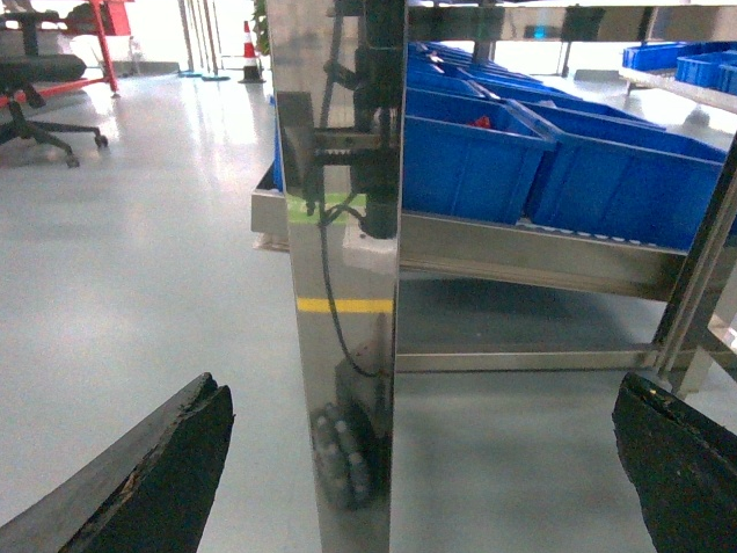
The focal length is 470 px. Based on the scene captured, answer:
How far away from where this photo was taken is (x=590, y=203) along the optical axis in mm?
857

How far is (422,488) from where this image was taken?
72.8 centimetres

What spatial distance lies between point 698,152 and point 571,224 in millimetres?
458

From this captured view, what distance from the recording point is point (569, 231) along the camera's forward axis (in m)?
0.875

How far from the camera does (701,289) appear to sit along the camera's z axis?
2.542ft

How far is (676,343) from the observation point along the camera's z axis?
84.9 centimetres

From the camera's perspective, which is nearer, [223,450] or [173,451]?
[173,451]

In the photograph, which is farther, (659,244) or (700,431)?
(659,244)

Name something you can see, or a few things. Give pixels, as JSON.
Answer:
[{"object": "office chair", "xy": [34, 71]}, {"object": "steel rack post", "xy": [341, 290]}]

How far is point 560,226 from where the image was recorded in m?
0.881

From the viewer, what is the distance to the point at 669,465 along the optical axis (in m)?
0.080

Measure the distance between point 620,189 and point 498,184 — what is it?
0.230 m

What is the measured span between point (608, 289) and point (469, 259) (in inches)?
11.40

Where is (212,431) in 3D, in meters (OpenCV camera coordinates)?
(-0.031, 0.031, 0.092)

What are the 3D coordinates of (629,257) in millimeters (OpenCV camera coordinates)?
(488, -35, 856)

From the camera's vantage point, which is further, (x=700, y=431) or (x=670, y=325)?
(x=670, y=325)

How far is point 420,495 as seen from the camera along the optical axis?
718 mm

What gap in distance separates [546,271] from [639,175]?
23.6cm
